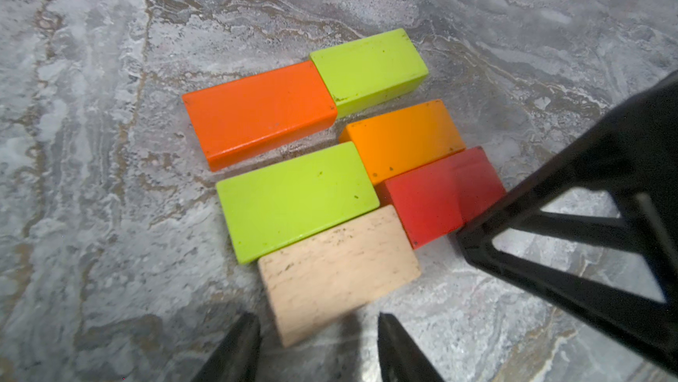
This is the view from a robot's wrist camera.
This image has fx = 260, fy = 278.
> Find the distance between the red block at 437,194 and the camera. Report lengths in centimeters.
Around 10.7 centimeters.
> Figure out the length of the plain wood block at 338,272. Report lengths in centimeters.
Around 5.4 centimeters.
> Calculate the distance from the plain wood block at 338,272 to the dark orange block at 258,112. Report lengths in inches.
Around 2.5 inches.
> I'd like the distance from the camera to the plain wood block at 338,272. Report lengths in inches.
Around 3.5 inches.
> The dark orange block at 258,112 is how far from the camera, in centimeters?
Around 10.2 centimeters.
